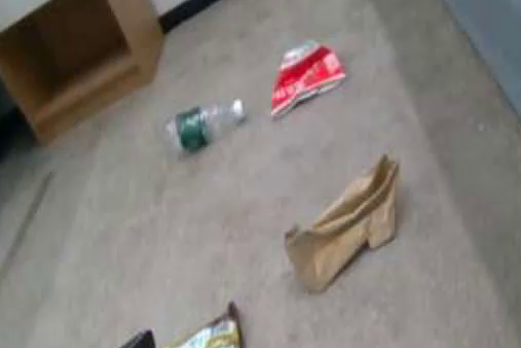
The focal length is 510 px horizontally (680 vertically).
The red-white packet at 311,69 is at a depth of 1.054 metres.
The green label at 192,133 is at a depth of 1.077 metres.
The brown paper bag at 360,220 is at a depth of 0.691 metres.
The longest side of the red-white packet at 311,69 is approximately 0.141 metres.
